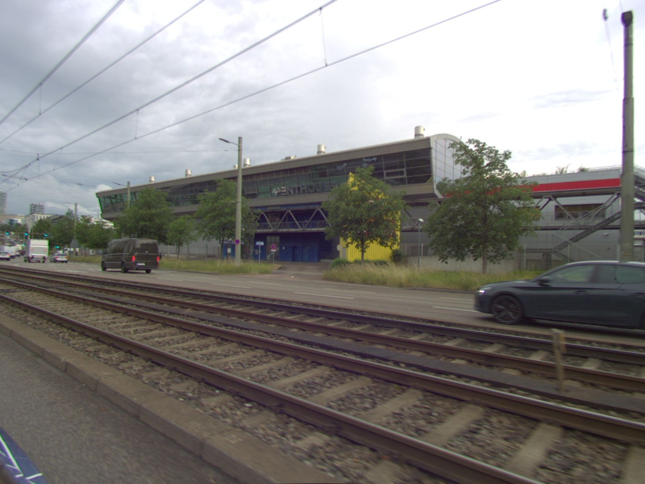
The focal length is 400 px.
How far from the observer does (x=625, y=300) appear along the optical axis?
24.7 feet

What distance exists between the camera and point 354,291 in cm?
1808

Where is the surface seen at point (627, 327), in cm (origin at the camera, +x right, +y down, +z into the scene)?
(625, 170, 827)

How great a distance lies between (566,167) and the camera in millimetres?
44547

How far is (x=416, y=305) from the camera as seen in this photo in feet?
38.9

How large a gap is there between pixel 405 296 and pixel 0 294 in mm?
14387

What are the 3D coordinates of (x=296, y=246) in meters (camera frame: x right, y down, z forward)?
(-4.03, 0.67, 62.21)

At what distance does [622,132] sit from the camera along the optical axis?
17069mm

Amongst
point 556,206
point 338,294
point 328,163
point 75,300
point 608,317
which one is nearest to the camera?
point 608,317

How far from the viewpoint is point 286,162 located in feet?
201

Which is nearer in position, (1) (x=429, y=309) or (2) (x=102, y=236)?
(1) (x=429, y=309)

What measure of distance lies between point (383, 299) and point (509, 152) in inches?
553

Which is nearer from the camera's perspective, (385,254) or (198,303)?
(198,303)

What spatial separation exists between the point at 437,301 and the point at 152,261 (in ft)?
73.3

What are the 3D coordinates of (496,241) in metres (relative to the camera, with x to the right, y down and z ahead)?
(10.39, 0.00, 24.07)

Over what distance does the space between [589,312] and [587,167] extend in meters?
44.1

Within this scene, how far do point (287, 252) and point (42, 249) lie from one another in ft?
114

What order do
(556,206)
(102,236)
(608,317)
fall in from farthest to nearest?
(102,236) → (556,206) → (608,317)

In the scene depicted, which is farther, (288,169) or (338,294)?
(288,169)

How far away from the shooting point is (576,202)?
140ft

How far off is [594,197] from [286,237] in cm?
4038

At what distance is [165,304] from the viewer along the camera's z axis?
11.2 metres

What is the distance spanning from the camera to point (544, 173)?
46149 millimetres
